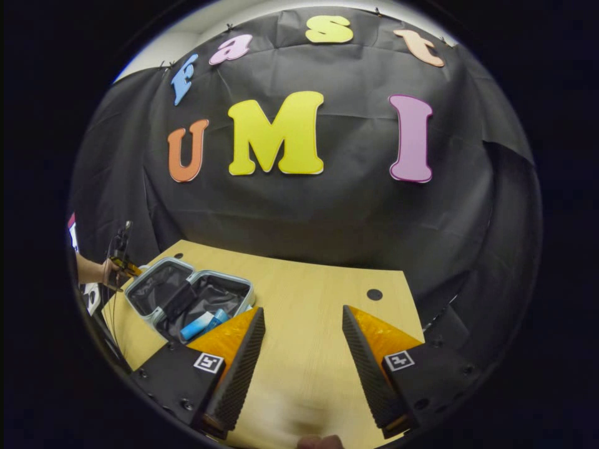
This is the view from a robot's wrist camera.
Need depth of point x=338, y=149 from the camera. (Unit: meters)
Estimated at 0.631 m.
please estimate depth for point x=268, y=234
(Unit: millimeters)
Roughly 825 mm from the viewpoint.
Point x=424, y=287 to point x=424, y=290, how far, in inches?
Around 1.1 in.
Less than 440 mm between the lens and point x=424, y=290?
no
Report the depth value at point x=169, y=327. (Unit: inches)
It's about 16.2 in away.
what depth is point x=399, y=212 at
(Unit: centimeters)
66.1 cm from the camera.
